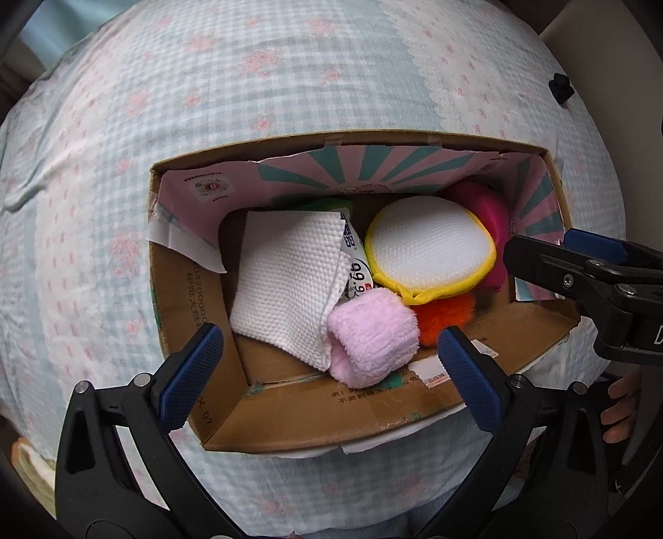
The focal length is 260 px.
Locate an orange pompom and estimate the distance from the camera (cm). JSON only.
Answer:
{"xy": [446, 315], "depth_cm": 17.0}

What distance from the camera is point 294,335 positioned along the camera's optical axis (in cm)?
18.0

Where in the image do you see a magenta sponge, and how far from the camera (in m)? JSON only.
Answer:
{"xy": [493, 220], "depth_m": 0.189}

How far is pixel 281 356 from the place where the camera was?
0.20m

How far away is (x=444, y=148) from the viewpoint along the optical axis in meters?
0.15

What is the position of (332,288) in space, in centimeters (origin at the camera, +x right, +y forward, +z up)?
(0.1, 15.9, -2.2)

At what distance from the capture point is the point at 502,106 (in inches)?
10.49

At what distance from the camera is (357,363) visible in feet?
0.44

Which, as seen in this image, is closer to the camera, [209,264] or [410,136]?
[410,136]

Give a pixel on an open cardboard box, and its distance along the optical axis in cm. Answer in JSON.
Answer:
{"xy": [290, 411], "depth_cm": 14.6}

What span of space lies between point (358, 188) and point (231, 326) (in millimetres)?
157

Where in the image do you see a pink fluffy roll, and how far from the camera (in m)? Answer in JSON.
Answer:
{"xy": [371, 340], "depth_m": 0.136}

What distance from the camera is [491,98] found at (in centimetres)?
26.5

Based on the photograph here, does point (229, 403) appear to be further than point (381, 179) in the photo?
No

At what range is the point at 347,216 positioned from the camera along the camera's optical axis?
19.8cm

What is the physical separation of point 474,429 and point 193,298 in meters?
0.33

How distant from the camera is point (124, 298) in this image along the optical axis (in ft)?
0.65

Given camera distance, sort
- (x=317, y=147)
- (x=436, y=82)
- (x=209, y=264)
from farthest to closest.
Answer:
(x=436, y=82) → (x=209, y=264) → (x=317, y=147)

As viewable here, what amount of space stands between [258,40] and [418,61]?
0.21 meters

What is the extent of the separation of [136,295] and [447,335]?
10.55 inches

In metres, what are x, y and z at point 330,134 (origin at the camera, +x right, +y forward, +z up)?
(0.000, 0.131, 0.066)

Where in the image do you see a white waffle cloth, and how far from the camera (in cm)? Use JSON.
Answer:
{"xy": [290, 286], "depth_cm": 18.2}
